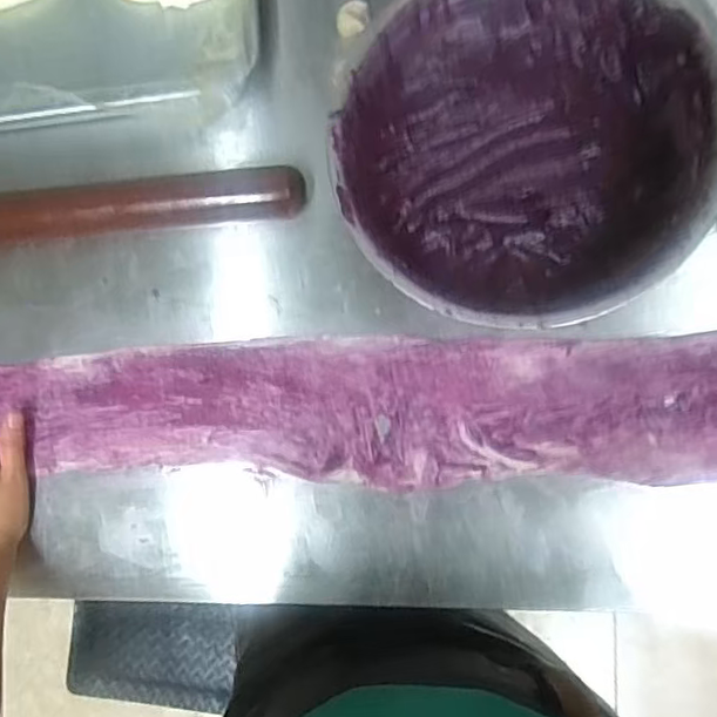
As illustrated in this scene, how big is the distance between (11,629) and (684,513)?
4.444 ft

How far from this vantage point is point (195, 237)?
22.46 inches

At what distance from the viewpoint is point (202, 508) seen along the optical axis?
21.27 inches

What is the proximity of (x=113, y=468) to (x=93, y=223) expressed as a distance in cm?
19.4

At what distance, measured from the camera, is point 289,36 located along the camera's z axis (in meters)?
0.610

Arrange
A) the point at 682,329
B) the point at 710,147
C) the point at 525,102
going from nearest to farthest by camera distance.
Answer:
the point at 710,147
the point at 525,102
the point at 682,329

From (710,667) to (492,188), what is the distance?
1.137 m

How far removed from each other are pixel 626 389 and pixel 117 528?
1.317 feet

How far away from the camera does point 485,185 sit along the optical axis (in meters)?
0.573

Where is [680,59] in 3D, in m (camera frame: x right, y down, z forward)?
(0.206, -0.191, 0.535)

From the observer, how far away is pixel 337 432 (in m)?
0.548

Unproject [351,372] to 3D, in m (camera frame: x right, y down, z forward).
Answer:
(-0.009, 0.014, 0.556)

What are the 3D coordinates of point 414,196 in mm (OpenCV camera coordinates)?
(38, -119, 573)

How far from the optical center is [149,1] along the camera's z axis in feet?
1.984

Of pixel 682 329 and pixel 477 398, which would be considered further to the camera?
pixel 682 329

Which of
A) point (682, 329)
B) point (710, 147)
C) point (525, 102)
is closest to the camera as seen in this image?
point (710, 147)

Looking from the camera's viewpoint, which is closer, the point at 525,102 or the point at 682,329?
the point at 525,102

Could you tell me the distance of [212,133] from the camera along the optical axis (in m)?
0.606

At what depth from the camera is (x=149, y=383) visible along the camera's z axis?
0.555 metres

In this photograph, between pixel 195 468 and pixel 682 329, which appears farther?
pixel 682 329

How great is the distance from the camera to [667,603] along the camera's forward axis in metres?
1.357

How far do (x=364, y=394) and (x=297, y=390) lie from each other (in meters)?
0.052

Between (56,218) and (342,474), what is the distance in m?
0.301
